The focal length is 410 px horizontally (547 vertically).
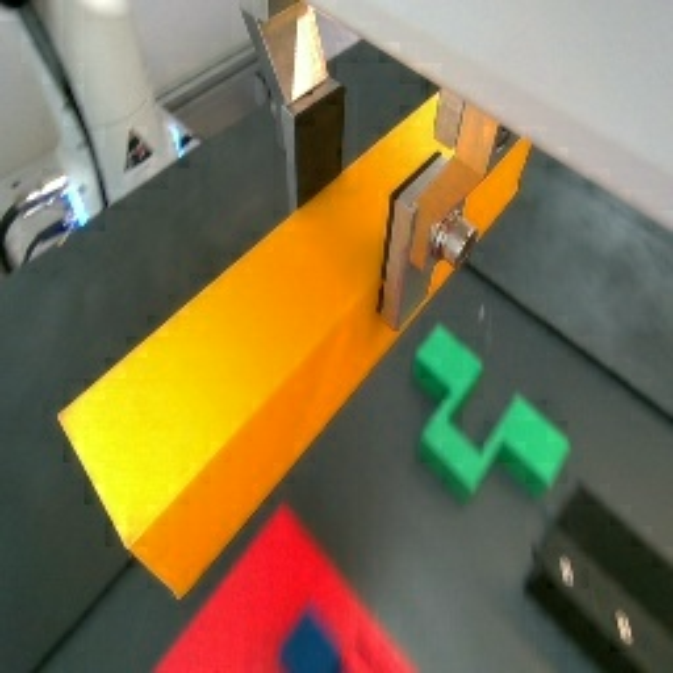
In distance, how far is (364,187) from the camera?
0.165 meters

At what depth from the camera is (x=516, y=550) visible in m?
0.384

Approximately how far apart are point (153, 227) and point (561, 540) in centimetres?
43.8

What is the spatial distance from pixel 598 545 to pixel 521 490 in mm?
71

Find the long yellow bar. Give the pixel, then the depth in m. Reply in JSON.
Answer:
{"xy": [251, 356], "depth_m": 0.125}

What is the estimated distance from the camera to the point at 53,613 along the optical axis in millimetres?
338

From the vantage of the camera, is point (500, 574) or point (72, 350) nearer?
point (72, 350)

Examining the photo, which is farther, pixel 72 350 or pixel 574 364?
pixel 574 364

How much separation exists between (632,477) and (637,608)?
0.338 feet

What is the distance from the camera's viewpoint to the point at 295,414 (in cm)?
13.5

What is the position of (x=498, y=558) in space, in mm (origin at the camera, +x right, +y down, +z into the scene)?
(158, 153, 381)

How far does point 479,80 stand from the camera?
66 millimetres

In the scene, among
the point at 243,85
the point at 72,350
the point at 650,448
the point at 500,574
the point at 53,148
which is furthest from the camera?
the point at 243,85

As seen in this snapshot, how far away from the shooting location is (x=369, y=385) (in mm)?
469

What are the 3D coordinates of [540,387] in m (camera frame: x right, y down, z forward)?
(0.242, 0.041, 0.469)

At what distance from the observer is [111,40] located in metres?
0.411

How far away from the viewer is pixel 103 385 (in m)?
0.117

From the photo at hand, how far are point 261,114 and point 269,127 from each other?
0.013m
